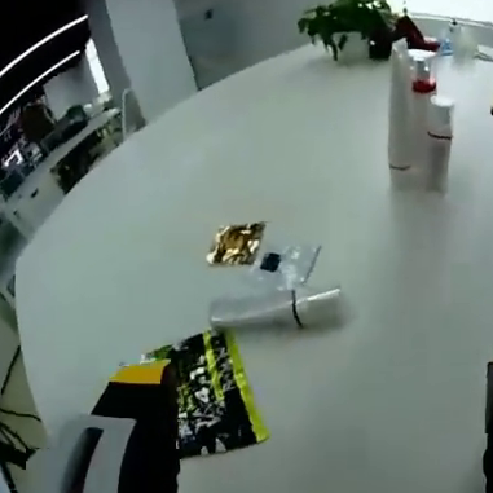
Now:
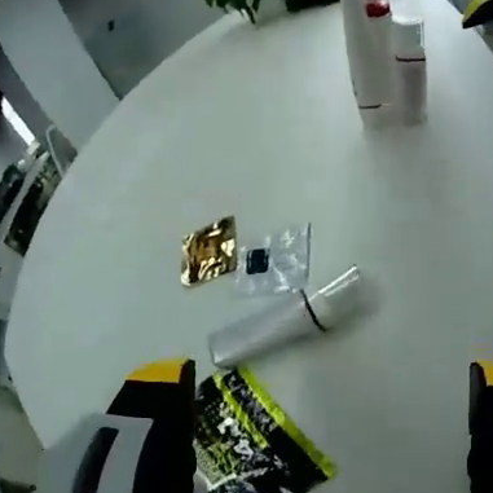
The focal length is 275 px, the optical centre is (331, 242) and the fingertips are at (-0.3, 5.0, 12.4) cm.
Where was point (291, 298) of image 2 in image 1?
[284, 295]
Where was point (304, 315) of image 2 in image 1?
[289, 309]
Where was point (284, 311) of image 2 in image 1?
[275, 302]
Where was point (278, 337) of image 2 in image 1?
[264, 319]
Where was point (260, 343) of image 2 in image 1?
[249, 319]
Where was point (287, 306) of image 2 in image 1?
[279, 300]
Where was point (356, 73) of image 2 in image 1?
[392, 136]
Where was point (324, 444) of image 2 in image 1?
[268, 414]
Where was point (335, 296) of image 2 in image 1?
[317, 304]
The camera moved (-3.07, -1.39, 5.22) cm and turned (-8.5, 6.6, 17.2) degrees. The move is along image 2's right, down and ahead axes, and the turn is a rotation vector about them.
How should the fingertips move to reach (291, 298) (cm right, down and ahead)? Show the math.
Match in image 1: (284, 295)
Lens distortion: small
With the camera's turn undone = (284, 295) rotated by (8.5, -6.6, -17.2) degrees = (264, 271)
Shift in x = 264 - 291 = -27 px
Pixels from centre = 264 - 331 = -67 px
Depth = (focal length * move right - pixels from centre * move ahead) / shift = (275 * (-3.07) - (-67) * 5.22) / (-27) = (-844.25 - (-349.74)) / (-27) = -494.51 / (-27) = 18.3 cm
Right of the camera: about -2.8 cm
Down from the camera: about 3.8 cm
Offset = (right, down, depth) - fingertips = (-2.8, 3.8, 18.3) - (-0.3, 5.0, 12.4) = (-2.5, -1.2, 5.9) cm
Between the fingers? no
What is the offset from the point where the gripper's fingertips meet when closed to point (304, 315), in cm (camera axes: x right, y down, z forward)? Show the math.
Match in image 1: (289, 309)
Lens distortion: small
With the camera's turn undone = (289, 309) rotated by (8.5, -6.6, -17.2) degrees = (274, 282)
Shift in y = 282 - 315 = -33 px
Pixels from centre = 282 - 242 = 40 px
Depth = (focal length * move down - pixels from centre * move ahead) / shift = (275 * (-1.39) - 40 * 5.22) / (-33) = (-382.25 - 208.8) / (-33) = -591.05 / (-33) = 17.9 cm
Right of the camera: about -1.8 cm
Down from the camera: about 4.9 cm
Offset = (right, down, depth) - fingertips = (-1.8, 4.9, 17.9) - (-0.3, 5.0, 12.4) = (-1.5, -0.1, 5.5) cm
Between the fingers? no
